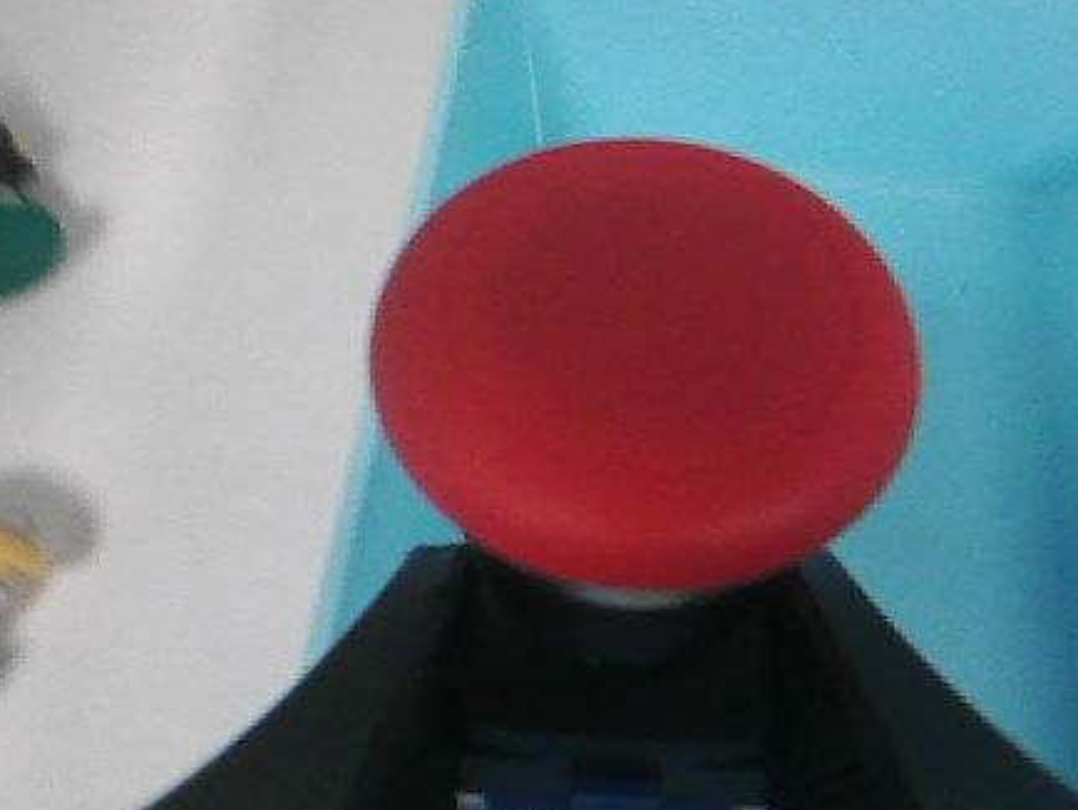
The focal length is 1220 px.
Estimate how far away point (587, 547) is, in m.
0.073
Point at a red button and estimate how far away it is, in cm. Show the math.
Pixel: (644, 356)
Endpoints: (373, 365), (917, 365)
Size in the image = 917 - 373 = 544 px
True size ≈ 3.6 cm
Depth = focal length · true size / size in the image = 1220 · 3.6 / 544 = 8.1 cm
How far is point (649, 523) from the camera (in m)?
0.073
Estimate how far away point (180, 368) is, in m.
0.360
